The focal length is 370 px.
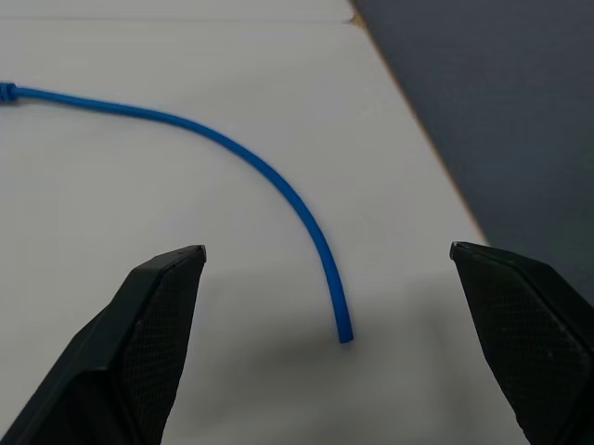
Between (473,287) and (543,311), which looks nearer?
(543,311)

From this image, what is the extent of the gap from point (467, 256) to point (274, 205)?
76 millimetres

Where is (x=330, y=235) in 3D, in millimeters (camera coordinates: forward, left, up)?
(145, -15, -5)

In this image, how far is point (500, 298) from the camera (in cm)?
7.8

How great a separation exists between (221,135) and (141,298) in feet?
0.362

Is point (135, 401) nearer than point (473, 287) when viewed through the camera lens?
Yes

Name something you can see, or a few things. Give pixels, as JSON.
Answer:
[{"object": "blue cable", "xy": [277, 186]}]

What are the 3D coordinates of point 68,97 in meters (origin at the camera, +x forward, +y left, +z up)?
(0.160, 0.099, 0.055)

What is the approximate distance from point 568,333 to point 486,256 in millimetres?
27

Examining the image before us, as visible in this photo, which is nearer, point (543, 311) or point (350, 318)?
point (543, 311)

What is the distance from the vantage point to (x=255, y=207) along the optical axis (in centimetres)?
14.5

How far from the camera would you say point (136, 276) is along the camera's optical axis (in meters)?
0.074

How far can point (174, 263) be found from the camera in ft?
0.266

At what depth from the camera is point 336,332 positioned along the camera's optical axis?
0.407 ft

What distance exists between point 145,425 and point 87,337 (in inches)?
0.73

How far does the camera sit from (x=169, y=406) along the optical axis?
2.90 inches

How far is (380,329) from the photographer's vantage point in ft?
0.413

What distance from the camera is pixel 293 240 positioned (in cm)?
14.0
